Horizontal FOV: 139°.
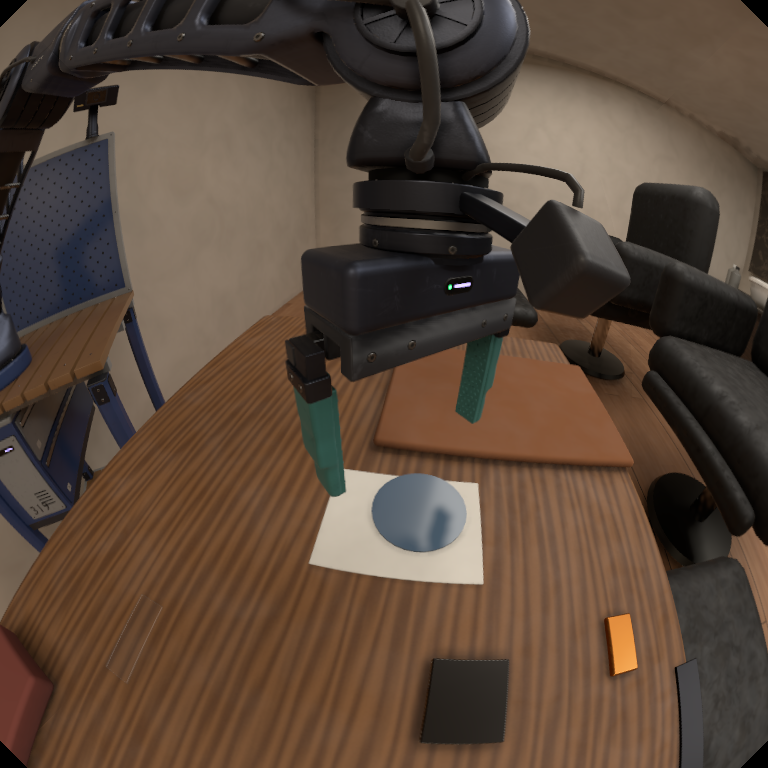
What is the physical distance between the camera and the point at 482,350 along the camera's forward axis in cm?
20.6

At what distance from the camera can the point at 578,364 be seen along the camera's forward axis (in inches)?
82.37

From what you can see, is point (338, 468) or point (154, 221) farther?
point (154, 221)

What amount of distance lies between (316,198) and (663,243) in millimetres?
3565

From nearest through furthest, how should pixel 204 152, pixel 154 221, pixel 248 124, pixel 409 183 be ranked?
pixel 409 183, pixel 154 221, pixel 204 152, pixel 248 124

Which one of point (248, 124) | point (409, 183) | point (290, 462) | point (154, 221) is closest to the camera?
point (409, 183)

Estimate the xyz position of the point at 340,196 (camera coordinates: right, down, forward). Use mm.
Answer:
(-512, -2206, 3243)

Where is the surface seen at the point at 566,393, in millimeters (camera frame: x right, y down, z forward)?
(247, 13, 379)

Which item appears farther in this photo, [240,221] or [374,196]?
[240,221]

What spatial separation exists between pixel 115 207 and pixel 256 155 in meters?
1.870

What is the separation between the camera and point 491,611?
0.172 meters

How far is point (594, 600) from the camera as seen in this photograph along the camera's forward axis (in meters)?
0.165

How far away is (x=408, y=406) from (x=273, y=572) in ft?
0.727

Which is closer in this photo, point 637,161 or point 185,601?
point 185,601

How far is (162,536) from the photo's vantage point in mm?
203

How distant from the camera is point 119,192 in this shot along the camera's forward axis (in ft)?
3.103

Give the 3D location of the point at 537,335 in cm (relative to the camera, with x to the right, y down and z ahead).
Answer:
(139.1, -43.9, 260.9)

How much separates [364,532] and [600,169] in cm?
424.4

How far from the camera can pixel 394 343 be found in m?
0.129

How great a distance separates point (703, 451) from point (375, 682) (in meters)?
1.122

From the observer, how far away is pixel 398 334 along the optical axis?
12.8 centimetres

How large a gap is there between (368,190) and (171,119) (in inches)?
82.22

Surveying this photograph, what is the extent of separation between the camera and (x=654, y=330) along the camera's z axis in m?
1.063
